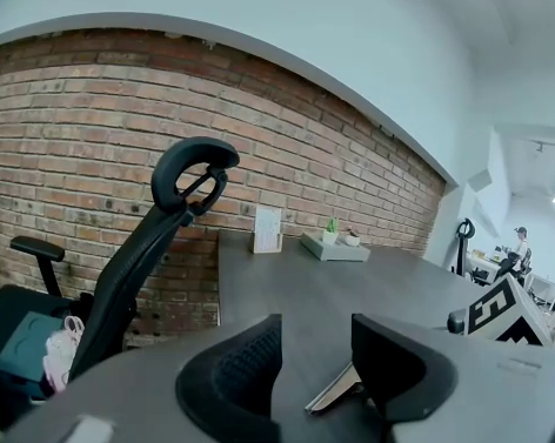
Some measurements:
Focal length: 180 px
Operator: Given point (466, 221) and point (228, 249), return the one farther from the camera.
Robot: point (466, 221)
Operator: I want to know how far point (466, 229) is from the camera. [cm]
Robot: 99.5 centimetres.
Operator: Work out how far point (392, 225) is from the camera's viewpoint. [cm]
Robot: 101.2 centimetres.
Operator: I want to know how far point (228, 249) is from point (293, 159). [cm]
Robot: Estimated: 44.4 centimetres.
